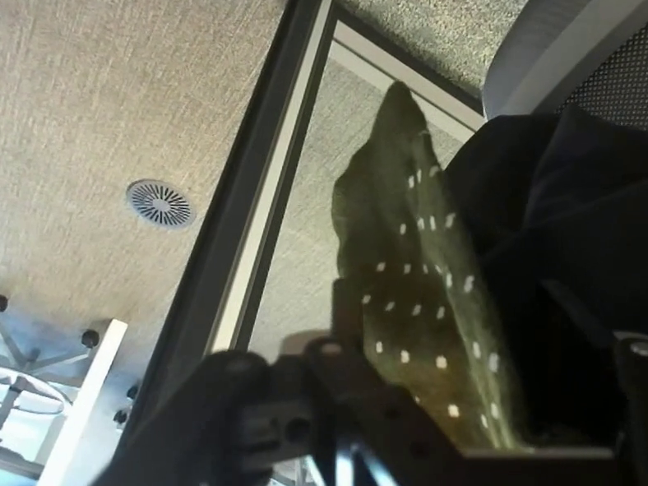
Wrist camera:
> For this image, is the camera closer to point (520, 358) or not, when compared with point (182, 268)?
yep
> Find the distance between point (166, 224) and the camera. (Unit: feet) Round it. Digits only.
8
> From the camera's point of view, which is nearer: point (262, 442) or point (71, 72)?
point (262, 442)
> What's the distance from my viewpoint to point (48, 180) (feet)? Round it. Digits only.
7
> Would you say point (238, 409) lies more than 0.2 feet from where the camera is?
yep
